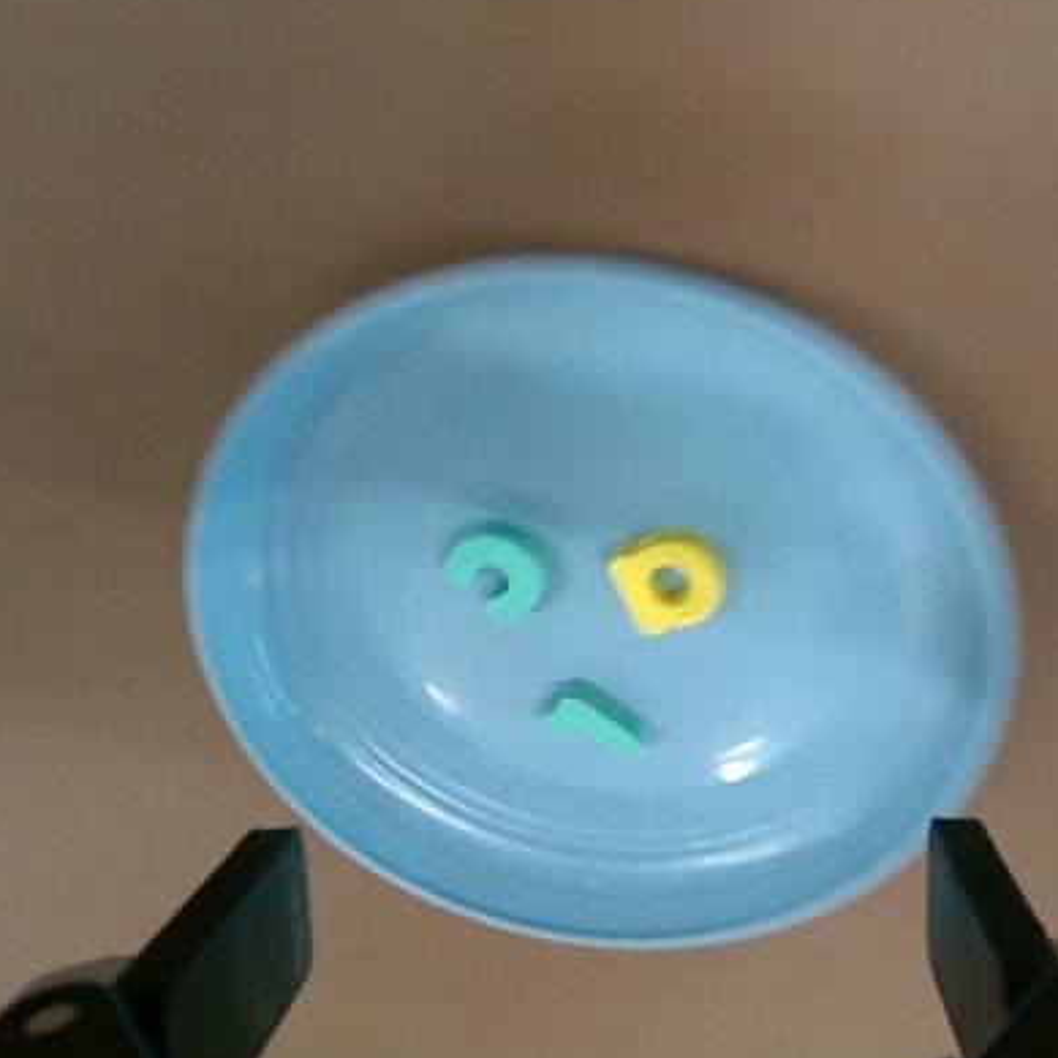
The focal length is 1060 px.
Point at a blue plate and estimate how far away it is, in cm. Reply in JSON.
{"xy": [569, 776], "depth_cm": 30.3}
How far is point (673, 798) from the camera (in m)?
0.302
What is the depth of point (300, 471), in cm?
25.9
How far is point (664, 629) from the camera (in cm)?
27.7
